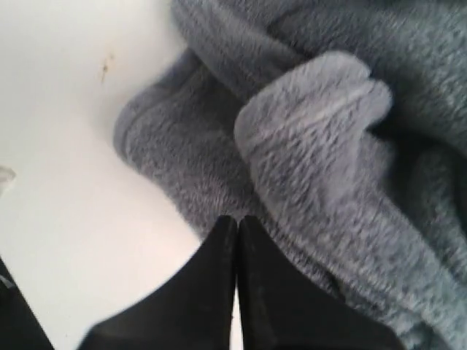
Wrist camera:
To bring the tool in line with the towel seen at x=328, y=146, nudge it right.
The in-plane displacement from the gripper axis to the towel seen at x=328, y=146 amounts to 3 centimeters to the right and 3 centimeters up.
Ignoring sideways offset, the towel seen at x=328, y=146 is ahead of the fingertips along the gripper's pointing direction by 2 centimeters.
